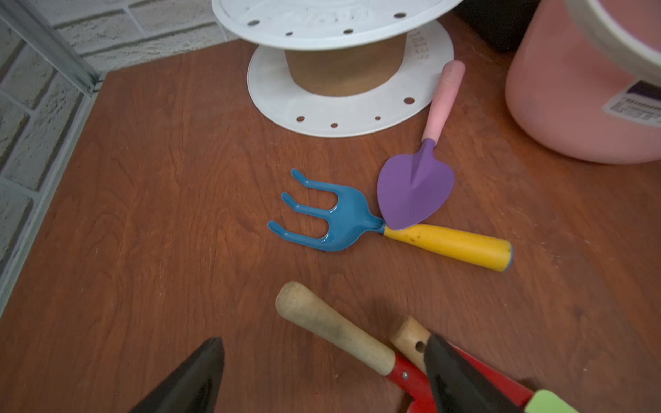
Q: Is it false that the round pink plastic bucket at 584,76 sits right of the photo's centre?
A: no
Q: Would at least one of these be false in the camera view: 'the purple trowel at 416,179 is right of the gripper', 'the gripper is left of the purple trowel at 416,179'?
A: no
